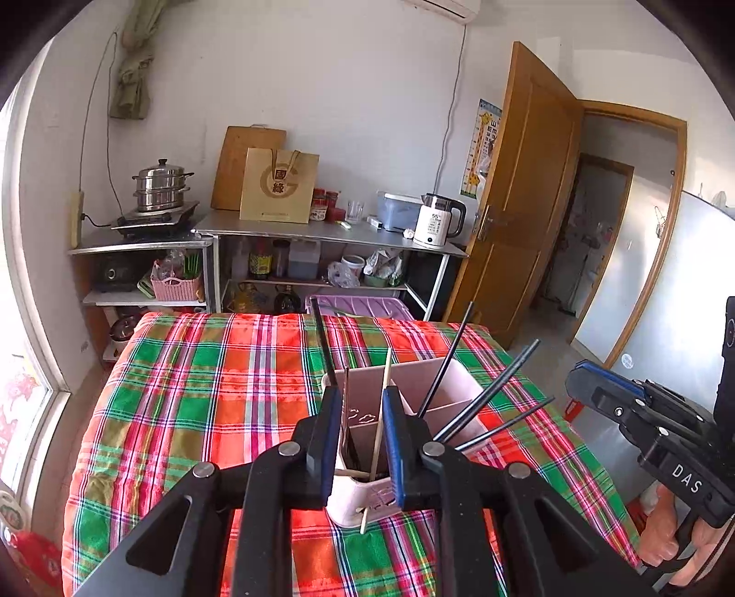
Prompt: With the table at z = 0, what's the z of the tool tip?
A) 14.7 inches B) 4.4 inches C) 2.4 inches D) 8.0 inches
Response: D

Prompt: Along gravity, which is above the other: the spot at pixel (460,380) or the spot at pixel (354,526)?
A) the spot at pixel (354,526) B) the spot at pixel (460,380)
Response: B

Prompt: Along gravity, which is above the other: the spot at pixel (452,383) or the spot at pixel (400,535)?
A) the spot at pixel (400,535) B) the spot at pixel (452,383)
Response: B

